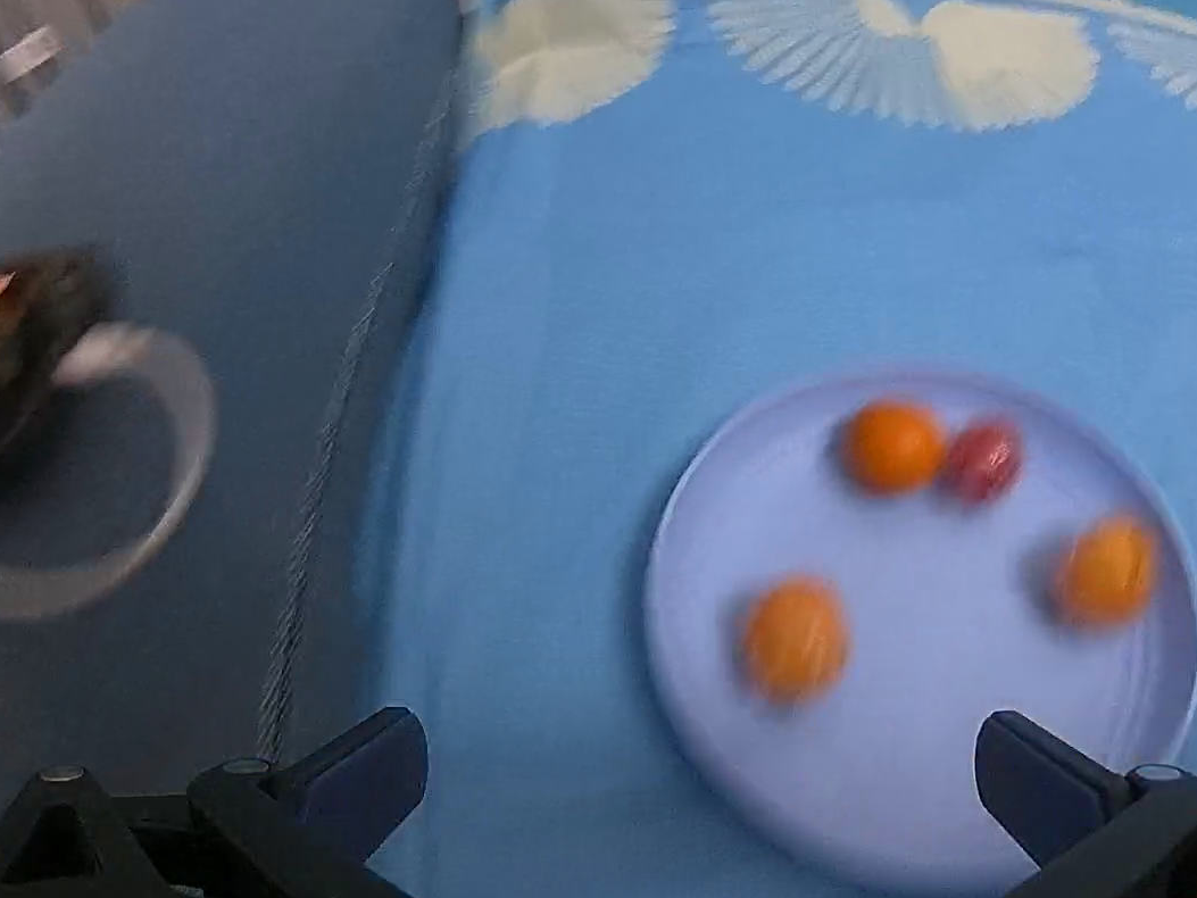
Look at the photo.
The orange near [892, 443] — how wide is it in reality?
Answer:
1.5 inches
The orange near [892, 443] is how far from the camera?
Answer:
12.1 inches
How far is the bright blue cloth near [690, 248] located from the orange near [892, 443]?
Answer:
6.4 inches
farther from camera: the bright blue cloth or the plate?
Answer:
the bright blue cloth
